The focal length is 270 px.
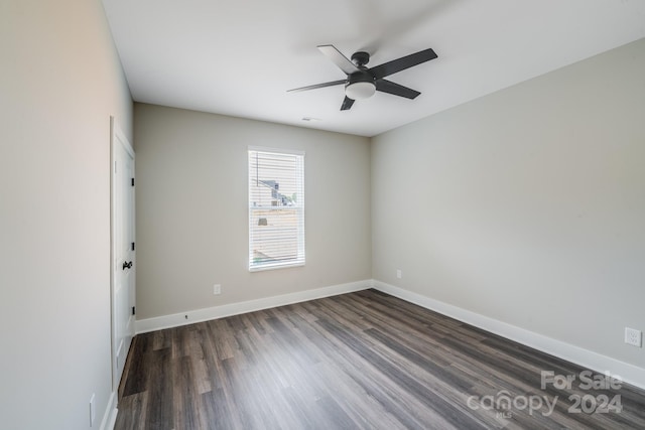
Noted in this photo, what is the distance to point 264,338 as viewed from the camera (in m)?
3.03

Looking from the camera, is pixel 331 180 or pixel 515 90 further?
pixel 331 180

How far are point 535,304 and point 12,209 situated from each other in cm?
377

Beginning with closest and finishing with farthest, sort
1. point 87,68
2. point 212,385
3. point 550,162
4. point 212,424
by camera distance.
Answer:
point 87,68, point 212,424, point 212,385, point 550,162

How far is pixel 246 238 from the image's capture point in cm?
385

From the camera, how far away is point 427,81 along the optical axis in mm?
2779

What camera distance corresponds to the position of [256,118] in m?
3.83

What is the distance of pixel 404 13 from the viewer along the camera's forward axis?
1.84 metres

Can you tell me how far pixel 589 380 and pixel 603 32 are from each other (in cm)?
277

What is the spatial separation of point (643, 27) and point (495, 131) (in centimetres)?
124

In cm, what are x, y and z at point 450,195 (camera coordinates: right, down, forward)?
(170, -25, 362)

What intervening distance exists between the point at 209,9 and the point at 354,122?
8.47 ft

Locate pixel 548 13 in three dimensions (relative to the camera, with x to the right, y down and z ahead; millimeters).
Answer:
(1533, -1366, 1849)

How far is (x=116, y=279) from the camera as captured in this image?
216cm

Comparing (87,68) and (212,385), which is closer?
(87,68)

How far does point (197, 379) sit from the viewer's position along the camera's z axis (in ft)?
7.62

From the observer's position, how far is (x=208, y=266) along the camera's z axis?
3.59 metres

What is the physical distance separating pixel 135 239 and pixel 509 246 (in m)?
4.23

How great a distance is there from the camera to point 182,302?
344 cm

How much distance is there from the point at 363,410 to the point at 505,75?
3254mm

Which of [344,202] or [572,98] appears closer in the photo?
[572,98]

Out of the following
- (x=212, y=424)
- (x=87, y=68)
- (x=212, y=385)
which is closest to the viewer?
(x=87, y=68)

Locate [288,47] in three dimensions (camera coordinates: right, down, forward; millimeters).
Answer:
(-273, -1354, 2207)
